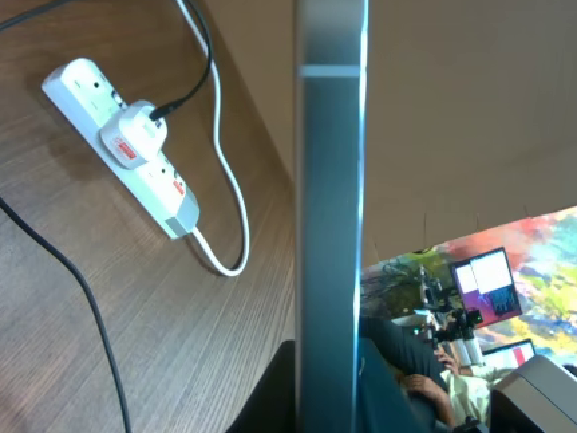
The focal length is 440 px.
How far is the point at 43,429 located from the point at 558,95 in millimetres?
858

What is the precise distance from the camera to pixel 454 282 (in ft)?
8.118

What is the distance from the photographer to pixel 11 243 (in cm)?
34.0

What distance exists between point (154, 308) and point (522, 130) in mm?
705

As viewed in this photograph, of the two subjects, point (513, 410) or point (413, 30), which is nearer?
point (513, 410)

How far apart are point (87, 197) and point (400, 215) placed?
0.649m

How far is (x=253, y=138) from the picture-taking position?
0.807 meters

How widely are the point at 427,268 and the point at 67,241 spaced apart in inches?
94.17

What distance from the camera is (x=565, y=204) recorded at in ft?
2.694

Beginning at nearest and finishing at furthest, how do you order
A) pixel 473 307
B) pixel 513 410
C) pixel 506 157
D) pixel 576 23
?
pixel 513 410
pixel 576 23
pixel 506 157
pixel 473 307

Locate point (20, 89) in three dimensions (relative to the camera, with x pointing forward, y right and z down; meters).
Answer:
(0.386, -0.227, -0.109)

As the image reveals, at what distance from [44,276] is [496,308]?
2.621 meters

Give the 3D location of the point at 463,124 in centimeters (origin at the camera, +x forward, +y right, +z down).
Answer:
(78.8, 33.1, -17.4)

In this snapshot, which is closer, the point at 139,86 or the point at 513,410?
the point at 513,410

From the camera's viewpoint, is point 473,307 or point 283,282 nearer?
point 283,282

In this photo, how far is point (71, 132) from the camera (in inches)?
16.66

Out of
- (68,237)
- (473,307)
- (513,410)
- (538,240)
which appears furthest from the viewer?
(473,307)

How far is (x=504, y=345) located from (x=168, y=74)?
256.9 cm

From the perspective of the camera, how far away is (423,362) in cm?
142.4

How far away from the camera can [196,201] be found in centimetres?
54.1

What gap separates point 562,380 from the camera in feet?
0.456

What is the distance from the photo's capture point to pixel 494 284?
96.23 inches

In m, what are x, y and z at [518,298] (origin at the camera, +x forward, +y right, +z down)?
(2.449, 1.361, 0.483)
